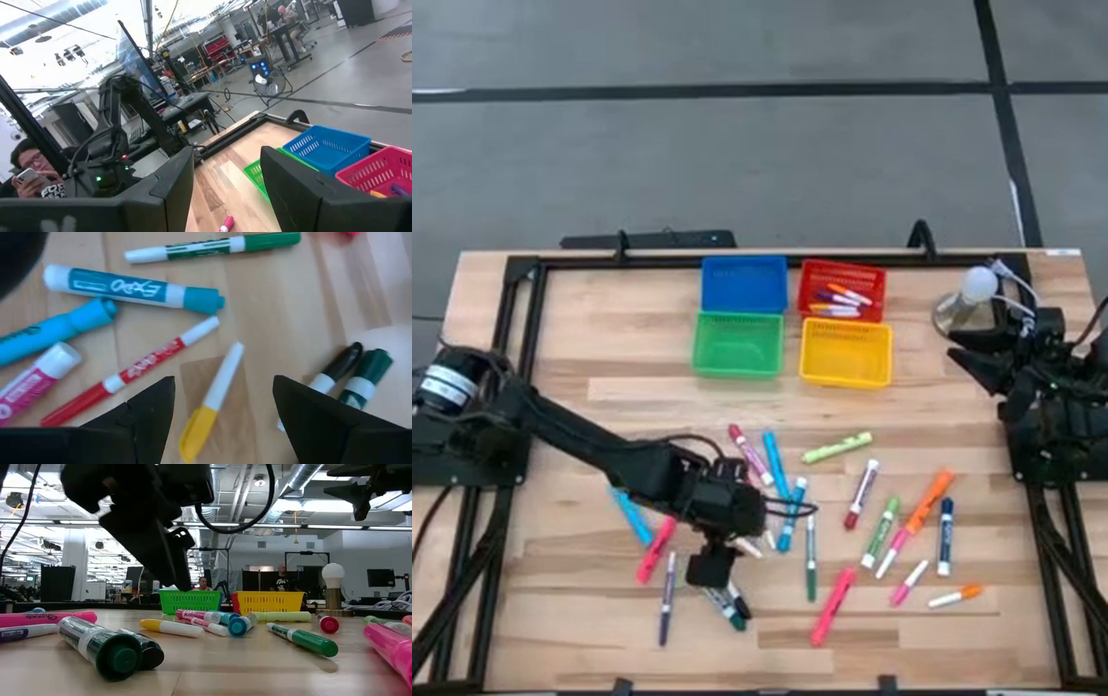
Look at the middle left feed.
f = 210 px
How does the arm need to move the fingertips, in the gripper frame, to reach the yellow cap @ 198,431?
Options: left 1.6cm; down 4.2cm; forward 1.5cm | left 1.6cm; up 4.2cm; forward 1.5cm

left 1.6cm; down 4.2cm; forward 1.5cm

how far do I still have to push forward to be even with the thin red marker @ 138,369
Options: 1.8cm | 3.2cm

3.2cm

The thin red marker @ 138,369 - right of the hand or not?
Options: No | Yes

No

